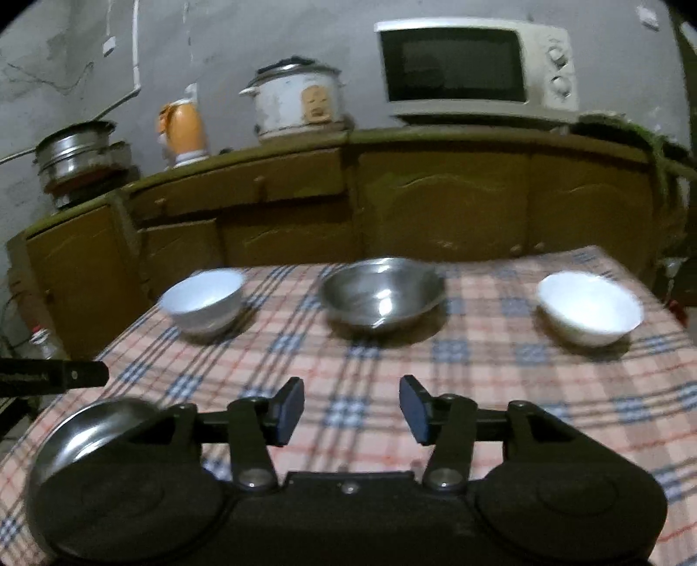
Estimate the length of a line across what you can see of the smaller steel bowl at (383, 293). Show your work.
True size ≈ 15.7 cm
Opposite edges: (321, 302), (444, 286)
Apparent size = sqrt((444 - 321)^2 + (302 - 286)^2) = 124 px
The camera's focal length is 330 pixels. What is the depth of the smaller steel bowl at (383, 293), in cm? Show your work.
Depth = focal length * true size / apparent size = 330 * 15.7 / 124 = 41.8 cm
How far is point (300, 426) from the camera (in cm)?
28.5
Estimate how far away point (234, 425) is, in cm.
7.8
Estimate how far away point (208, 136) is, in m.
1.162
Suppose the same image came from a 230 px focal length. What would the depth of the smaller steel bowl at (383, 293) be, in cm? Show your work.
Depth = focal length * true size / apparent size = 230 * 15.7 / 124 = 29.1 cm
